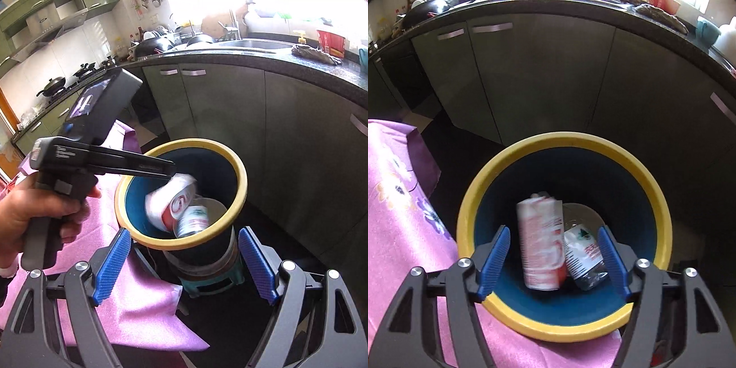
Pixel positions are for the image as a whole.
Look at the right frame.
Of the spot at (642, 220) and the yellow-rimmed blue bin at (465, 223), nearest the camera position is the yellow-rimmed blue bin at (465, 223).
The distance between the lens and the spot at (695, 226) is 66.9 centimeters.
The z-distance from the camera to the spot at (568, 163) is 21.9 centimeters.
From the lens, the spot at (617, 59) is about 27.2 centimeters away.
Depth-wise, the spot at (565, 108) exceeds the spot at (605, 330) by 35.4 centimeters.
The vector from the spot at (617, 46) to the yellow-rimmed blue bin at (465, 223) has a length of 38.9 centimeters.
